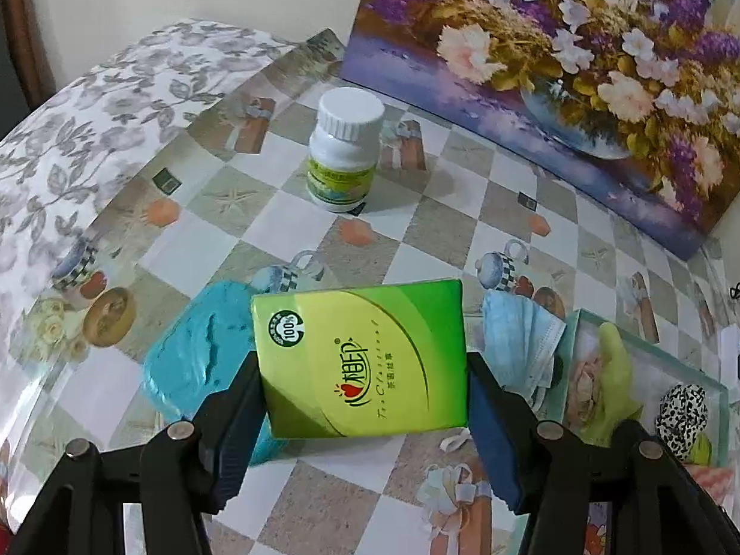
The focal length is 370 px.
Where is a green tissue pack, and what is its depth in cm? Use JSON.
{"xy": [351, 362], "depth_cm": 10.1}
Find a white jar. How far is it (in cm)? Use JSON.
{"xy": [344, 143], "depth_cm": 26.5}
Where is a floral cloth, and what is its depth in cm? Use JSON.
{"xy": [91, 122], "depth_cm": 34.9}
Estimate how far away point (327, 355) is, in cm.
10.2
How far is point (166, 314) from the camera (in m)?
0.250
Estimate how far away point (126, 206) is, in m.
0.273
